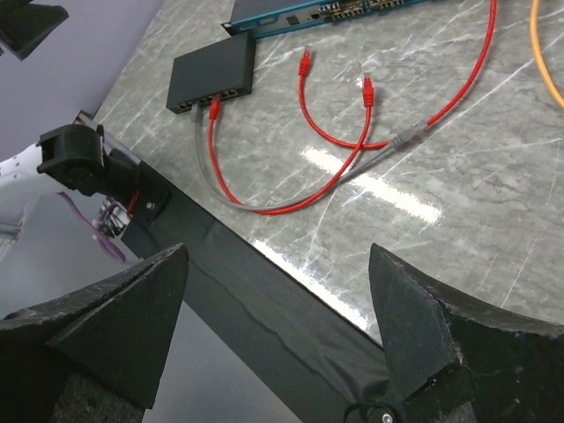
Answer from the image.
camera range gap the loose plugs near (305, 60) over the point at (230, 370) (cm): 6.4
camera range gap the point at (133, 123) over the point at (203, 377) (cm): 22.3
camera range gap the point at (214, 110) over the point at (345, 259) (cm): 14.3
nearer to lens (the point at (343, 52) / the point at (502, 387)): point at (502, 387)
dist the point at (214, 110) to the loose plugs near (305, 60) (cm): 15.9
